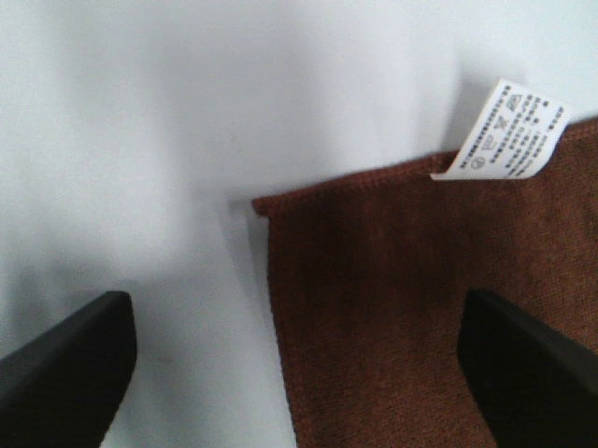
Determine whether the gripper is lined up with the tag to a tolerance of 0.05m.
nope
